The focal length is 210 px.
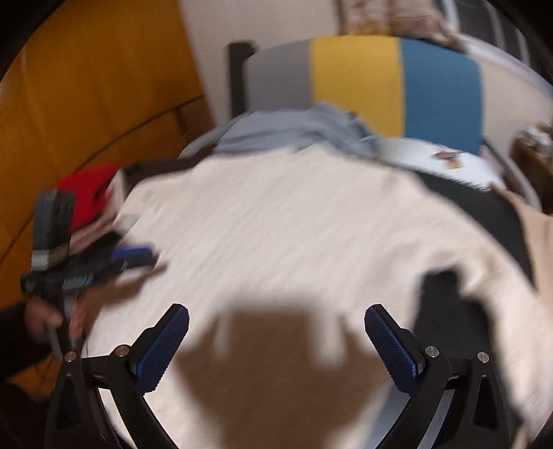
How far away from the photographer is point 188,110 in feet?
3.639

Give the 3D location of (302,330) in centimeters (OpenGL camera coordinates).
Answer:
(2.4, -7.2, -17.0)

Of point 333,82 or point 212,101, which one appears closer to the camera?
point 333,82

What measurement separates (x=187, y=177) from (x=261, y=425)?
0.439m

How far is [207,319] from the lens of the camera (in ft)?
0.630

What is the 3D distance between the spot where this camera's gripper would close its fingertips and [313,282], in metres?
0.077

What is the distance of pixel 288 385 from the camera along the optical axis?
0.141 metres

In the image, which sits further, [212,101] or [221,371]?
[212,101]

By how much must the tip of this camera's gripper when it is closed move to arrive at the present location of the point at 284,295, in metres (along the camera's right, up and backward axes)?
(0.008, -0.011, -0.065)

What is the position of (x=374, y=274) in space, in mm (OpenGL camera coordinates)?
(94, -29, -188)

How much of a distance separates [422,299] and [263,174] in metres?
0.301

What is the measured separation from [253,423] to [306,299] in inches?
4.63

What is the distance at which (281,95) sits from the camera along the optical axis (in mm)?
869

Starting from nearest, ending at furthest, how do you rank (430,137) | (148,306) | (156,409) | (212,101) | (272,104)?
(156,409) → (148,306) → (430,137) → (272,104) → (212,101)

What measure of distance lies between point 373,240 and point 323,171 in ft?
0.529

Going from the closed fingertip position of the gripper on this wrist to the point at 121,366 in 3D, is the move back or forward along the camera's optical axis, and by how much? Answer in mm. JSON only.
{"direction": "back", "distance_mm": 75}

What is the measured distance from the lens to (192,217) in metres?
0.306

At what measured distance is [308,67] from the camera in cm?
73.0

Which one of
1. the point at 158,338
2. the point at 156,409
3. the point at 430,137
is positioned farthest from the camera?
the point at 430,137

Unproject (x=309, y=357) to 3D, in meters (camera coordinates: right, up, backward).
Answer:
(0.028, -0.090, -0.154)

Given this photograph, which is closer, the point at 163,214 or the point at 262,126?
the point at 163,214

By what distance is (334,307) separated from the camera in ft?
0.582

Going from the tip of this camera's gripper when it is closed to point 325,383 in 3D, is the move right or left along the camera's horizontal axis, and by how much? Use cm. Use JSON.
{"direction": "right", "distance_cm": 3.8}

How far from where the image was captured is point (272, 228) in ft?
0.831

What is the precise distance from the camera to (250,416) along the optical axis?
0.128 m

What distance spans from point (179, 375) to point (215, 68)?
1.563 m

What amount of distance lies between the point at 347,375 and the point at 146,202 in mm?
440
